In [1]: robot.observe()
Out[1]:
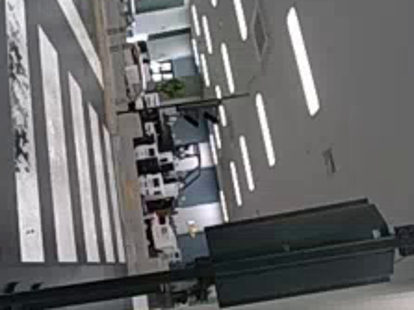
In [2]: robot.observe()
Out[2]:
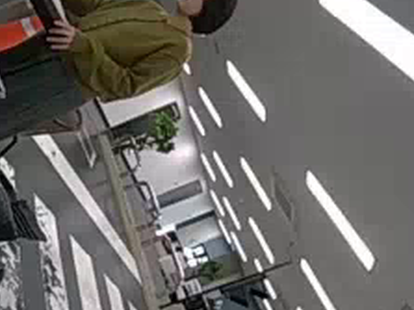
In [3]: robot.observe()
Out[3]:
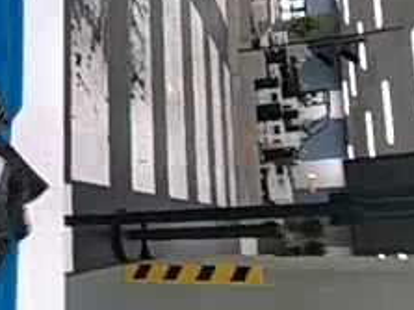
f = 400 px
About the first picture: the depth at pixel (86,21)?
633 centimetres or so.
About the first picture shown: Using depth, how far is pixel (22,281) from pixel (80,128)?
About 255 centimetres, straight-line.
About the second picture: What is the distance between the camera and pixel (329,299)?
622 centimetres or so.
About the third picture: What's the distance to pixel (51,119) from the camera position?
47 centimetres, roughly.
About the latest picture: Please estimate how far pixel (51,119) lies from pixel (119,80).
That's roughly 210 centimetres.
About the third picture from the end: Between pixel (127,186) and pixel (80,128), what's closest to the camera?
Pixel (80,128) sits closer.
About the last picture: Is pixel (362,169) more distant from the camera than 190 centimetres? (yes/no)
No.
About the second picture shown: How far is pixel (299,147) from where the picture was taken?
516 centimetres from the camera.
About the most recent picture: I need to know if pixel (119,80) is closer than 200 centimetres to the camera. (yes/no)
No.
